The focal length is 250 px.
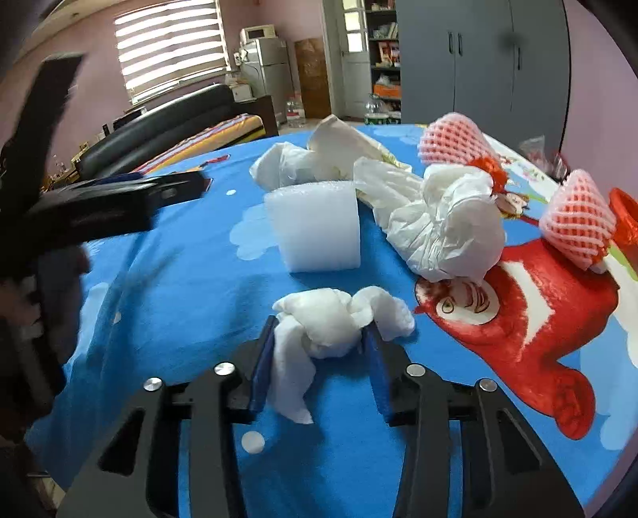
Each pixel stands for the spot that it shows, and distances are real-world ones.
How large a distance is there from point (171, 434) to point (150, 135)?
2.466m

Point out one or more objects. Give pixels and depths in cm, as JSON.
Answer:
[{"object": "crumpled white tissue", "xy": [326, 322], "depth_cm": 10.6}, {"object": "bunched white plastic bag", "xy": [442, 226], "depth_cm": 12.2}, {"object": "white foam roll", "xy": [315, 226], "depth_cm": 14.4}, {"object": "blue cartoon bedspread", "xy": [199, 303], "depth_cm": 16.0}]

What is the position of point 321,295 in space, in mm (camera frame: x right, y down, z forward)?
(0, 15, 115)

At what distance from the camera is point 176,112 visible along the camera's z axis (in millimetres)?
1720

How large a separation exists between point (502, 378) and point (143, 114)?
2.717 m

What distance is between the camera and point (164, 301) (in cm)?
16.5

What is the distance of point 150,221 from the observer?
85mm

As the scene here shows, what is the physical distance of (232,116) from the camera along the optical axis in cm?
209.4

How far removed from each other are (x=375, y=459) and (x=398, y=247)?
0.122m

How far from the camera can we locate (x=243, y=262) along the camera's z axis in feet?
0.609

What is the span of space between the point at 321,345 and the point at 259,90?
3482mm

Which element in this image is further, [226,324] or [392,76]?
[392,76]

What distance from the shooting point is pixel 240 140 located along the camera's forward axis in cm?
187.0

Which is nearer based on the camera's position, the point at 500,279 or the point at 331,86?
the point at 500,279

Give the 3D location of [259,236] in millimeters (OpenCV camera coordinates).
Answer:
(-54, -23, 207)

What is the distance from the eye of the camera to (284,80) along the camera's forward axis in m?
2.658

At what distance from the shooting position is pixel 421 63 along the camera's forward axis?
1150 mm

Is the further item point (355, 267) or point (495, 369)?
point (355, 267)
